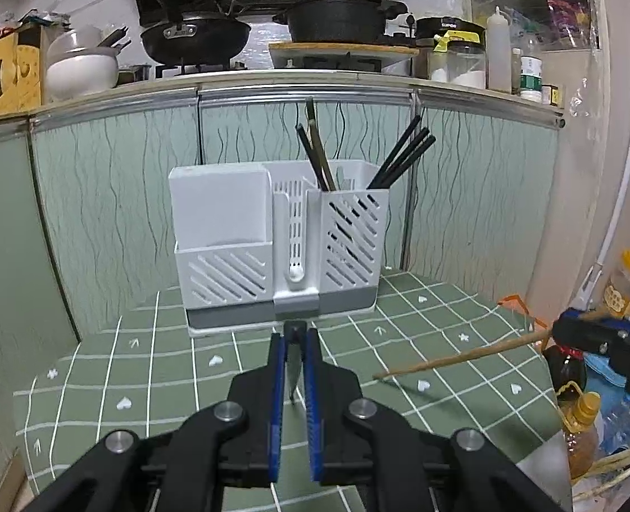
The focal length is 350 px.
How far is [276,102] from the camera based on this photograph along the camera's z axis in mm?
647

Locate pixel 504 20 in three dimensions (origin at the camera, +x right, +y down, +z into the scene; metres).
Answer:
(0.505, -0.607, 0.641)

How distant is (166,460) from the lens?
0.192 feet

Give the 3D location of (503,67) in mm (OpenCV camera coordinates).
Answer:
(495, -485, 700)

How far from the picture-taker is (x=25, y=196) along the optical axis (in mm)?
607

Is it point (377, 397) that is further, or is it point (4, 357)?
point (4, 357)

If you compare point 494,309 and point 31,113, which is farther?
point 31,113

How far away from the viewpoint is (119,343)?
0.354 metres

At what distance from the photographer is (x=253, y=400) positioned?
0.282 feet

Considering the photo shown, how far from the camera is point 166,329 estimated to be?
0.395 m

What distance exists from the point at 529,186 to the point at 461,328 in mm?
571

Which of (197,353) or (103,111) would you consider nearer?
(197,353)

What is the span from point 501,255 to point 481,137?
319 millimetres

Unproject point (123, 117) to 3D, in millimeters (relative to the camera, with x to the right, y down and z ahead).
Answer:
(-404, -300, 617)

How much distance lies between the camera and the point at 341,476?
0.065 metres

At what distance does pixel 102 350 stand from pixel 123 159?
485 millimetres

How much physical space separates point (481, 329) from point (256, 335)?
0.289 m

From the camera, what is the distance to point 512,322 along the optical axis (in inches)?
16.17

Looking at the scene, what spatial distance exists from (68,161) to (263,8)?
856mm

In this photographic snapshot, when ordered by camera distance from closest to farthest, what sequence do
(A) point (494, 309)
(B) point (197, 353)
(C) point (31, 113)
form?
(B) point (197, 353) → (A) point (494, 309) → (C) point (31, 113)

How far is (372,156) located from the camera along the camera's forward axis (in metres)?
0.711

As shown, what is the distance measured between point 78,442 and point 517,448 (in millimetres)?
397

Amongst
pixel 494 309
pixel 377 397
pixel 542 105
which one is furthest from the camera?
pixel 542 105
